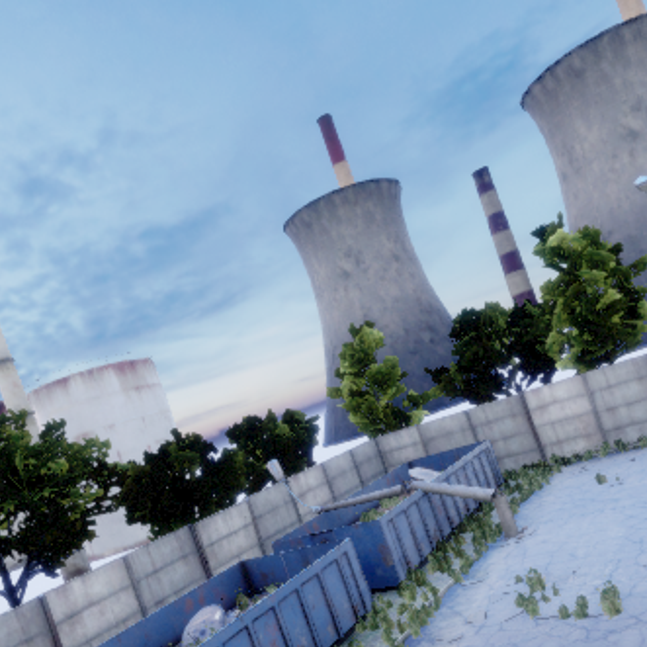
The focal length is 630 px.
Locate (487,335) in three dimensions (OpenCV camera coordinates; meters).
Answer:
(9.49, 1.02, 36.69)

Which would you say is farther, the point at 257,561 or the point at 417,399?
the point at 417,399

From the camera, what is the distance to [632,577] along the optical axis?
44.7ft

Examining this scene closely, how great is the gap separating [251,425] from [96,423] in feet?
101

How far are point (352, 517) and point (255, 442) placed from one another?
874 centimetres

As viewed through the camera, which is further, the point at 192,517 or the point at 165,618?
the point at 192,517

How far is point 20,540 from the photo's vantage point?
19067mm

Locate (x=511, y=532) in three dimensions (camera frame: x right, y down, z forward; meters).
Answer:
(6.16, 6.98, 19.74)

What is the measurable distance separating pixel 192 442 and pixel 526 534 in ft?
44.5

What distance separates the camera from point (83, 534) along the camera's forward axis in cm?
2078

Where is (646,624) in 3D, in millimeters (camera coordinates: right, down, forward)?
(6211, 5839, 11276)

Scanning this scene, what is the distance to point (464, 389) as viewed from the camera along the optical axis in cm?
3639

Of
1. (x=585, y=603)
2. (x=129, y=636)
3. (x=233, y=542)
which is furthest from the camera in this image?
(x=233, y=542)

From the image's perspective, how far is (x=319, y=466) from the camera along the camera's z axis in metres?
29.2

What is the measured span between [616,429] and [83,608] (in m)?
23.4

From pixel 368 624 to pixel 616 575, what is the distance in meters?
6.29

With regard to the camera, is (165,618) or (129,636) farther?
(165,618)

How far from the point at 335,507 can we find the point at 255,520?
3380 millimetres

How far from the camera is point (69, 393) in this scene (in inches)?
2280

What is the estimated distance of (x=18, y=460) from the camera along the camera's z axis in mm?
19178

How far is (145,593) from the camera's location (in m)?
19.0

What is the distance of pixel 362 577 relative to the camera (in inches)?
661

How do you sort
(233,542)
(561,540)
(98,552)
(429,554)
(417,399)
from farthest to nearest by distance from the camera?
(98,552)
(417,399)
(233,542)
(429,554)
(561,540)
